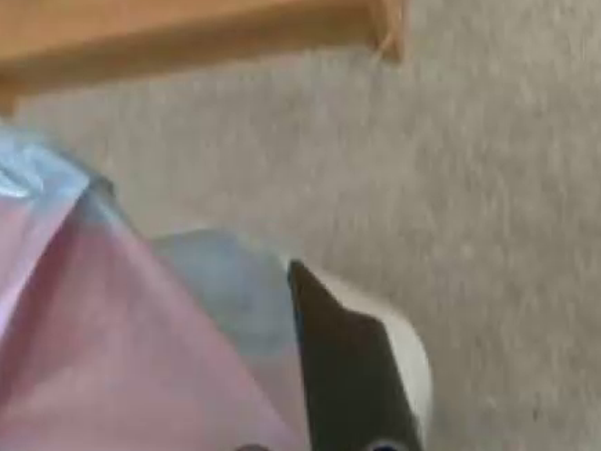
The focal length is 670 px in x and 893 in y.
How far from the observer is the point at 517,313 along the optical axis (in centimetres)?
44.2

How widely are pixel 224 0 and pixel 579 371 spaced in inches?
12.50

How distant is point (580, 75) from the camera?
1.570ft

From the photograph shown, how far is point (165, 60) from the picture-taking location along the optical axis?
589 millimetres

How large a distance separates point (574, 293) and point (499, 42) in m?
0.149

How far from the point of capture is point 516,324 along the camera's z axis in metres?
0.441

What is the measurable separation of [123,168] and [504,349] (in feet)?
1.103

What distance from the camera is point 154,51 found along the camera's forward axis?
1.882 feet

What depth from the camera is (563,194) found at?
45.6 centimetres

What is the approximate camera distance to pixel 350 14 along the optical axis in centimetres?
50.8

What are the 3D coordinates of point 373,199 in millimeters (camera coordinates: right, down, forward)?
(51, -14, 494)

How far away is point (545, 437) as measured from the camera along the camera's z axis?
16.47 inches

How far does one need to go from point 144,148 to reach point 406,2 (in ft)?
0.784

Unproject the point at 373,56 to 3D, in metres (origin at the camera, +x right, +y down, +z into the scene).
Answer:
(0.055, -0.098, 0.529)

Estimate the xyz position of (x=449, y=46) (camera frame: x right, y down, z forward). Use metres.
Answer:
(0.109, -0.099, 0.512)

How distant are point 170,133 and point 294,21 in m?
0.135

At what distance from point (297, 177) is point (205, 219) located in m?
0.081

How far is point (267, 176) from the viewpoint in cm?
53.1
